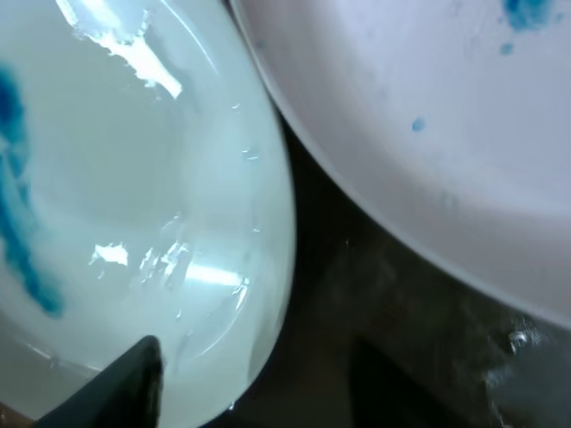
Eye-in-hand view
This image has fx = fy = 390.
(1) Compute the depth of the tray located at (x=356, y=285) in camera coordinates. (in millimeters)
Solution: 122 mm.
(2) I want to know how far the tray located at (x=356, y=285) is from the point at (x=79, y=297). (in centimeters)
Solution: 10.6 cm.
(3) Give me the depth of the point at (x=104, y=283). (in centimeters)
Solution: 14.1 cm.
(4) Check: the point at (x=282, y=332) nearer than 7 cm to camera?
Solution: Nope.
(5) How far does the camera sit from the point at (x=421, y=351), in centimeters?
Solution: 12.3 cm.
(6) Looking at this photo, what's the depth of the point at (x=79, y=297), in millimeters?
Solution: 146 mm.
